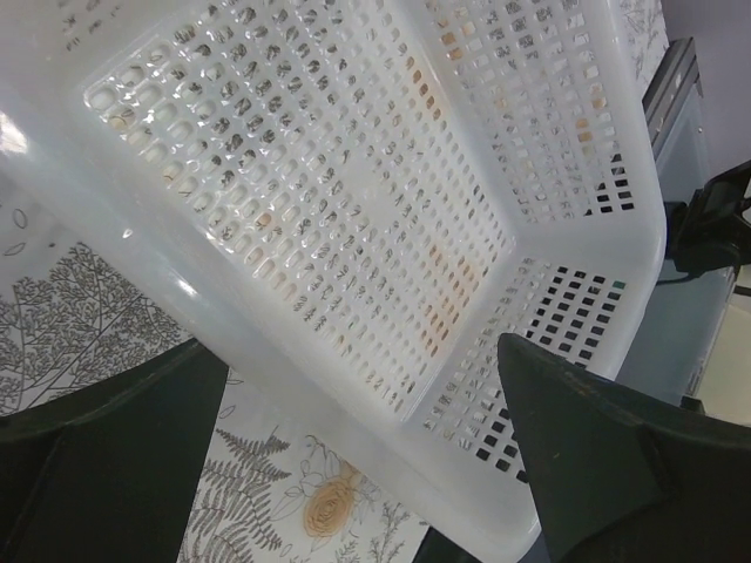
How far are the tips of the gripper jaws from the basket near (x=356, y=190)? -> Approximately 15.1 centimeters.
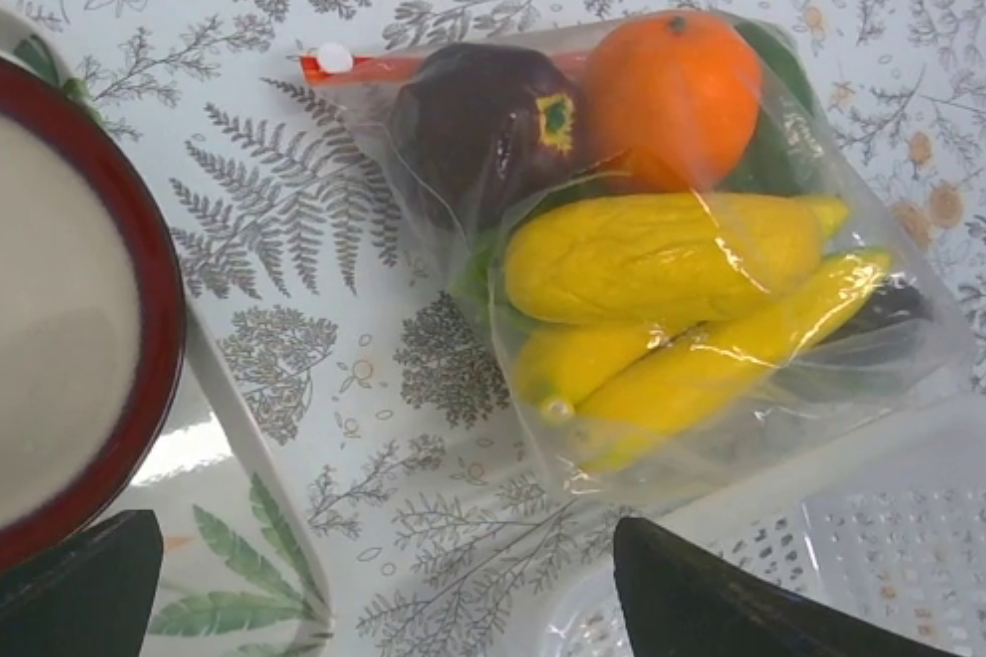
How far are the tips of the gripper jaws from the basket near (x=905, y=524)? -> Approximately 40.2 centimeters.
